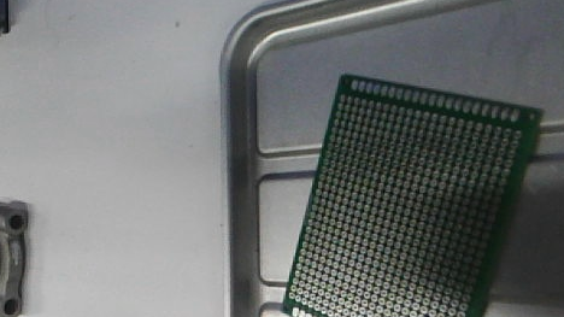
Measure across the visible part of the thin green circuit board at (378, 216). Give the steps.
Actual span ~ 6.0 cm
Edges: (310, 199), (499, 247)
Span in the image = sqrt((499 - 310)**2 + (247 - 199)**2) = 195 px
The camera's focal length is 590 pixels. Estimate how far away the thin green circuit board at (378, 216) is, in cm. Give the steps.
Distance = focal length * actual span / span in the image = 590 * 6.0 / 195 = 18.2 cm
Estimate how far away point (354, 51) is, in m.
0.185
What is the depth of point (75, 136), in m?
0.267
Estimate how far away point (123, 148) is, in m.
0.249
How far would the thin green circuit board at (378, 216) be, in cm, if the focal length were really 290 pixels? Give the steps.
Distance = focal length * actual span / span in the image = 290 * 6.0 / 195 = 8.9 cm
